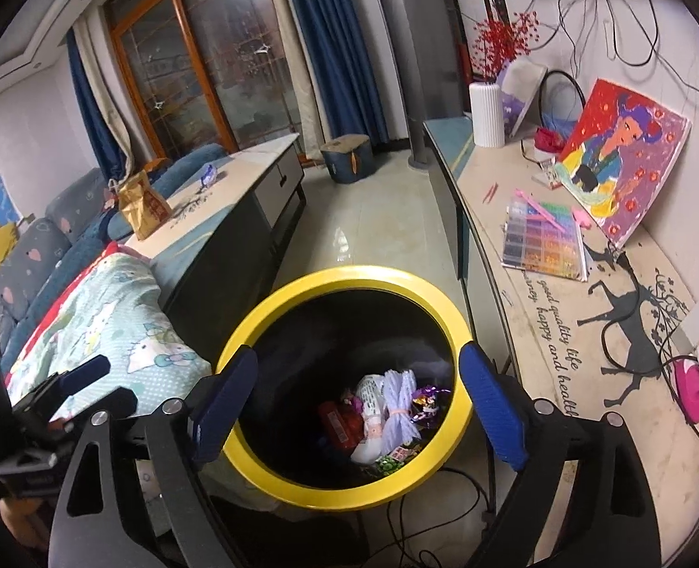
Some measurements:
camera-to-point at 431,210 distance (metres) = 1.30
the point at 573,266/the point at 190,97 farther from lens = point at 190,97
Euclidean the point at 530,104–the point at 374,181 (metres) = 1.10
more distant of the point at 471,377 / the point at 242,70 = point at 242,70
